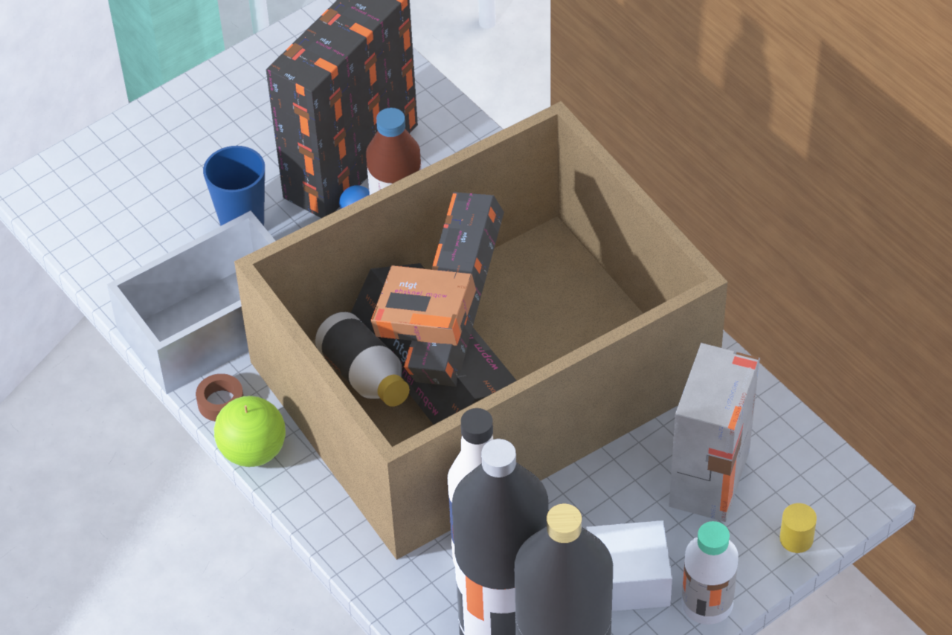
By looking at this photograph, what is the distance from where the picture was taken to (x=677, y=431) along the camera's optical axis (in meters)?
2.352

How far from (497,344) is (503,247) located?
135 mm

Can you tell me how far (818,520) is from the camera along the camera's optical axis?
244.3 cm

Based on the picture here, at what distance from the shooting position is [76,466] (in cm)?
353.1

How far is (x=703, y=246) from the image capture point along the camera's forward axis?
3.267 meters

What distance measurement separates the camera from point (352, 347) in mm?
2485

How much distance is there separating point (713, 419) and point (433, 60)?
1806mm

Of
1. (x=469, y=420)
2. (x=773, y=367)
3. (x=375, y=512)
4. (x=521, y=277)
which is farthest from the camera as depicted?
(x=773, y=367)

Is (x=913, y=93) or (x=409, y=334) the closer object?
(x=409, y=334)

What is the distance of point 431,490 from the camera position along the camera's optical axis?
2.373 m

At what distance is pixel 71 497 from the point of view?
3498 mm

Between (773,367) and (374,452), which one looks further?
(773,367)

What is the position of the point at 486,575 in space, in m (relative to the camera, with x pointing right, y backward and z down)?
(0.010, -2.206, 0.236)

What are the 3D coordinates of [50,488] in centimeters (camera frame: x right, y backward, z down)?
(-61.8, -350.8, 24.9)

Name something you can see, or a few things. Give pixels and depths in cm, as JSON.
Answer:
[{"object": "cylinder", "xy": [798, 528], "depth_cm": 239.1}]

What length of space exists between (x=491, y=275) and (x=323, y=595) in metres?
0.886

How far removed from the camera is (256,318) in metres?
2.477

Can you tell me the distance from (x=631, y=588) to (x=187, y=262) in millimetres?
617
